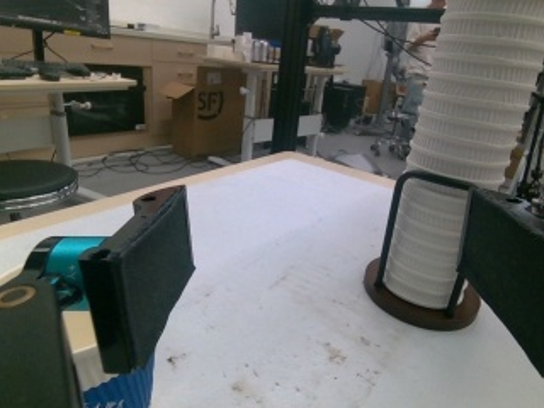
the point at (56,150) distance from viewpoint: 1.85 metres
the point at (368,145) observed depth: 3.74 metres
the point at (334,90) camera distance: 3.72 metres
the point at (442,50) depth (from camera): 0.27 metres
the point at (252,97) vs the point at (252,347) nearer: The point at (252,347)
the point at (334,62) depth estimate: 3.54 metres
